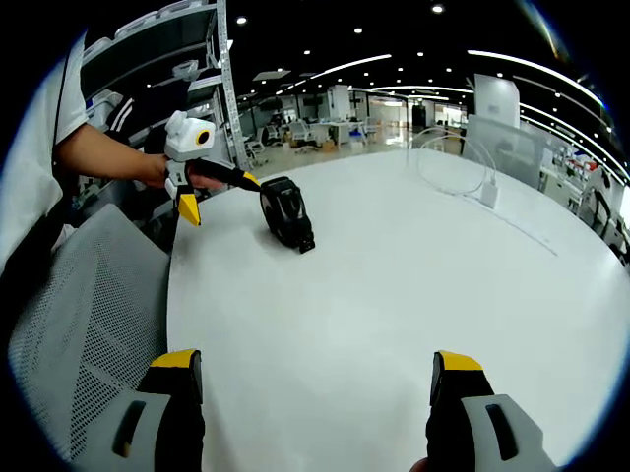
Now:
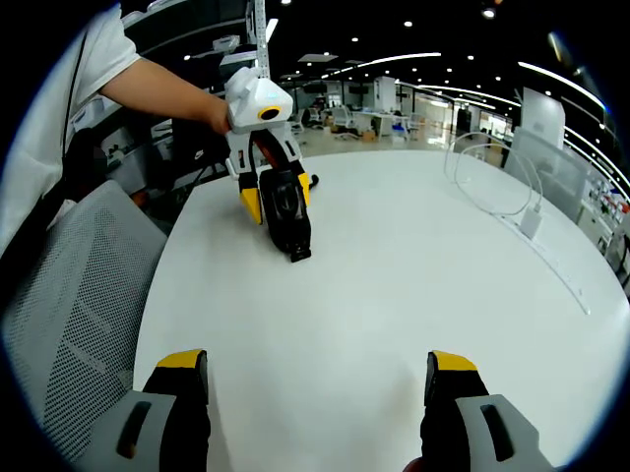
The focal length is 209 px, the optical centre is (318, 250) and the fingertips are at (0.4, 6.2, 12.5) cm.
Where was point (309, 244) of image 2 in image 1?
[312, 236]
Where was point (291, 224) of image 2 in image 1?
[295, 223]
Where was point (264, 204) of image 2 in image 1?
[269, 208]
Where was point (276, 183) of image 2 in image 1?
[279, 189]
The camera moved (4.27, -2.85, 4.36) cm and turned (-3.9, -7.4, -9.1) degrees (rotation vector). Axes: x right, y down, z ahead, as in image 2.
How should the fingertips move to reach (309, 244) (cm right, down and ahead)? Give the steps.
In image 1: (312, 236)
Lens distortion: small
With the camera's turn undone = (312, 236) rotated by (3.9, 7.4, 9.1) degrees = (342, 223)
Parallax in x = 342 - 309 = 33 px
Pixels from centre = 342 - 318 = 24 px
Depth = (focal length * move right - pixels from centre * move ahead) / parallax = (209 * 4.27 - 24 * 4.36) / 33 = (892.43 - 104.64) / 33 = 787.79 / 33 = 23.9 cm
Right of the camera = (x - centre x) * depth / focal length = (309 - 318) * 23.9 / 209 = -1.0 cm
Down from the camera = (y - centre y) * depth / focal length = (244 - 250) * 23.9 / 209 = -0.7 cm
From the fingertips = (right, down, depth) - fingertips = (-1.0, -0.7, 23.9) - (0.4, 6.2, 12.5) = (-1.4, -6.9, 11.4) cm
Would closing now pinch that exact spot? no
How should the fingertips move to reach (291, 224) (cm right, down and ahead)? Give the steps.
In image 1: (295, 223)
Lens distortion: small
With the camera's turn undone = (295, 223) rotated by (3.9, 7.4, 9.1) degrees = (328, 207)
Parallax in x = 328 - 291 = 37 px
Pixels from centre = 328 - 318 = 10 px
Depth = (focal length * move right - pixels from centre * move ahead) / parallax = (209 * 4.27 - 10 * 4.36) / 37 = (892.43 - 43.6) / 37 = 848.83 / 37 = 22.9 cm
Right of the camera = (x - centre x) * depth / focal length = (291 - 318) * 22.9 / 209 = -3.0 cm
Down from the camera = (y - centre y) * depth / focal length = (224 - 250) * 22.9 / 209 = -2.8 cm
From the fingertips = (right, down, depth) - fingertips = (-3.0, -2.8, 22.9) - (0.4, 6.2, 12.5) = (-3.4, -9.0, 10.4) cm
Would closing now pinch that exact spot? no
